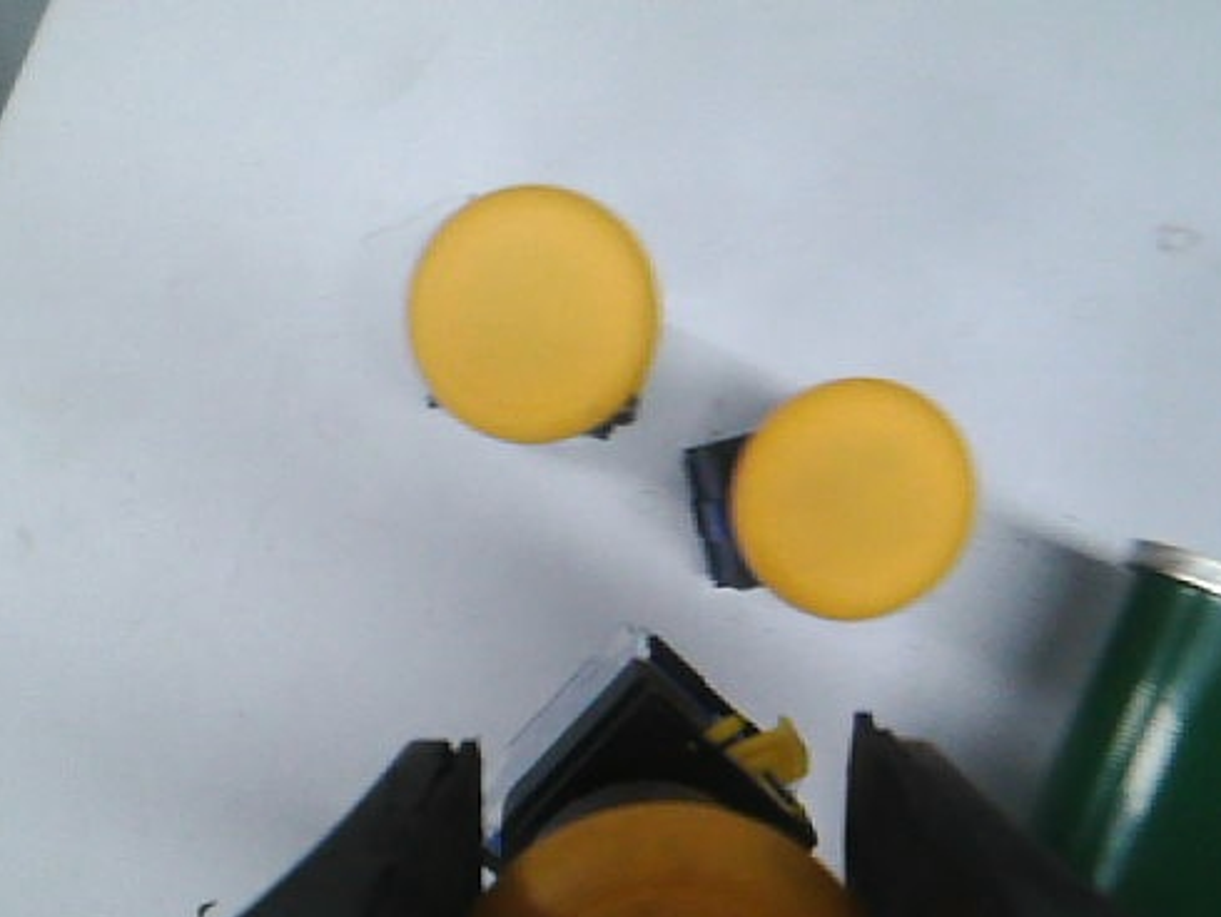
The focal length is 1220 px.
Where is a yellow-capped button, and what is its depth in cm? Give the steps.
Pixel: (534, 297)
Endpoints: (510, 191), (559, 437)
Span in pixels = √((559 - 510)² + (437 - 191)²) = 251 px
Physical span ≈ 3.6 cm
Depth = focal length × physical span / span in pixels = 1220 × 3.6 / 251 = 17.5 cm
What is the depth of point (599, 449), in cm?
25.6
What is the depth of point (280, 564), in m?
0.252
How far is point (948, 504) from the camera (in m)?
0.186
